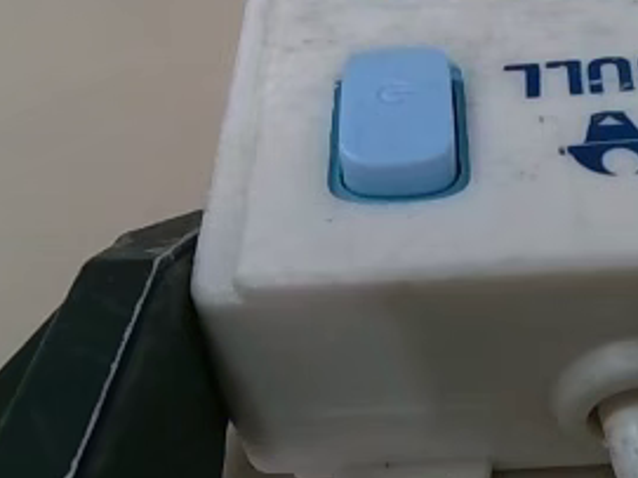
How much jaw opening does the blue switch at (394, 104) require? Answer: Approximately 1.1 cm
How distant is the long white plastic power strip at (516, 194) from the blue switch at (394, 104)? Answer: Approximately 1.4 cm
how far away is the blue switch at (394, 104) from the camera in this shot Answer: Approximately 8.5 cm
